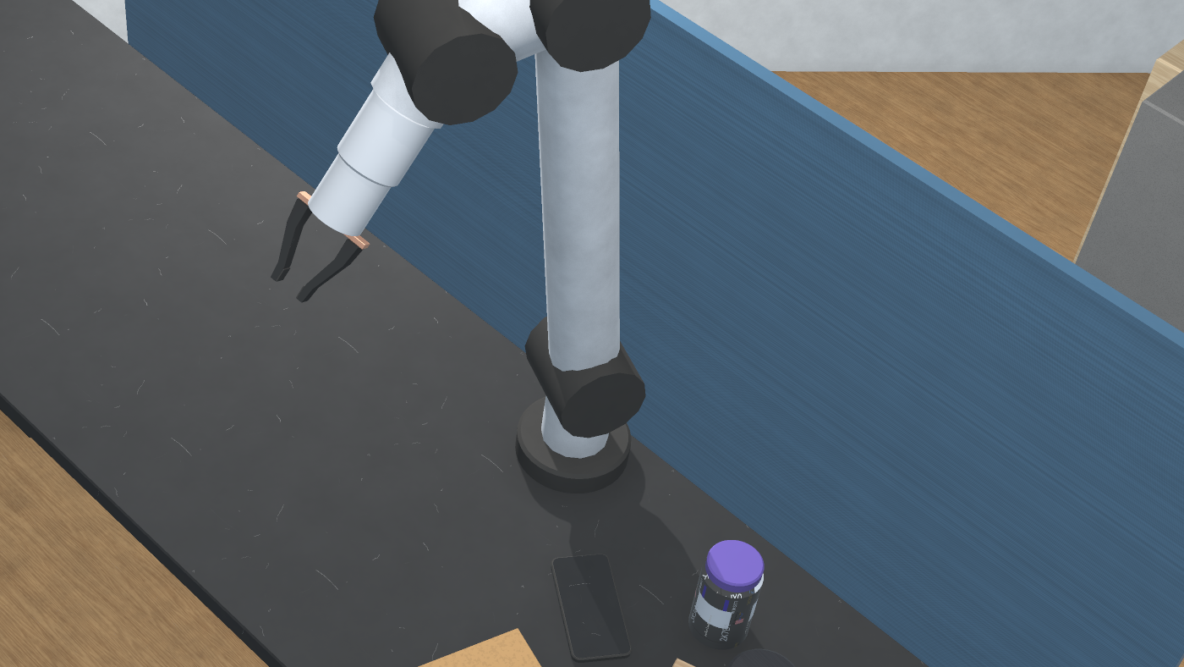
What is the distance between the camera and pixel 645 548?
6.996 ft

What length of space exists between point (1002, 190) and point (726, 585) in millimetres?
2441

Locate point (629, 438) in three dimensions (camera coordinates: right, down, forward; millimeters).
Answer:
(46, 127, 2206)

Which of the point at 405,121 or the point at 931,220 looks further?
the point at 931,220

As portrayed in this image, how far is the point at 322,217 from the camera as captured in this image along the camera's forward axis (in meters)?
1.783

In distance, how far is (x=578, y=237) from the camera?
74.92 inches

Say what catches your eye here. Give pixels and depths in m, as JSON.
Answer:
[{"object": "jar", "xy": [726, 594], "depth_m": 1.969}]

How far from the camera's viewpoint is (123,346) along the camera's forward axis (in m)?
2.262

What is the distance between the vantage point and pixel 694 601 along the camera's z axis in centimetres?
202.5

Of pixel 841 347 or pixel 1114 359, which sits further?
pixel 841 347

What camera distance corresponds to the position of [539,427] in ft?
7.219

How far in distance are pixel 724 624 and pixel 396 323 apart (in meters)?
0.620

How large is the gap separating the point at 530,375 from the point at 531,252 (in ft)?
0.949

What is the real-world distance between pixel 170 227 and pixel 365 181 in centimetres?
73.8

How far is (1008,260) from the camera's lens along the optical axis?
1940 millimetres

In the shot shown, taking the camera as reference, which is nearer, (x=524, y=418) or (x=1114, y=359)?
(x=1114, y=359)

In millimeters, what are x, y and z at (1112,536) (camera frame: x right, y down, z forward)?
(578, 225, 2024)

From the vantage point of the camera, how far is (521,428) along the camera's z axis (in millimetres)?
2195
